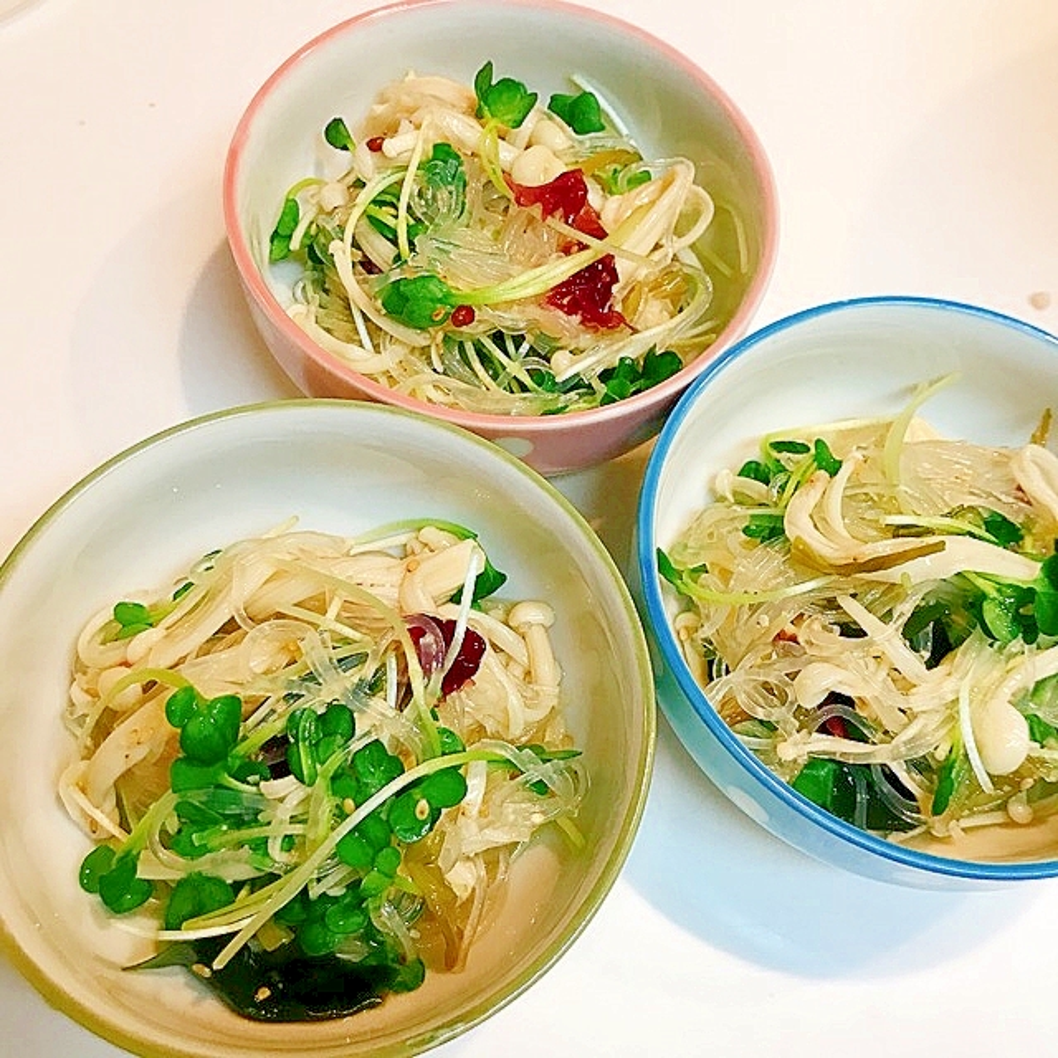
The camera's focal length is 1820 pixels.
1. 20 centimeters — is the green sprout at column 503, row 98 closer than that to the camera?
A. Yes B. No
B.
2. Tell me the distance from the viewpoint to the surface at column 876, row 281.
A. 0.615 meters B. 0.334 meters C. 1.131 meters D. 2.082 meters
B.
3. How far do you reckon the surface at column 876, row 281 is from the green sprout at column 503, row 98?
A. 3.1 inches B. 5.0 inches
A.
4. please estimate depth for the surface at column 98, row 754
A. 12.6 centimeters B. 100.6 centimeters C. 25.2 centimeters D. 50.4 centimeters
C.
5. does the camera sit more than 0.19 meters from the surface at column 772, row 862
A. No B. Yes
B.
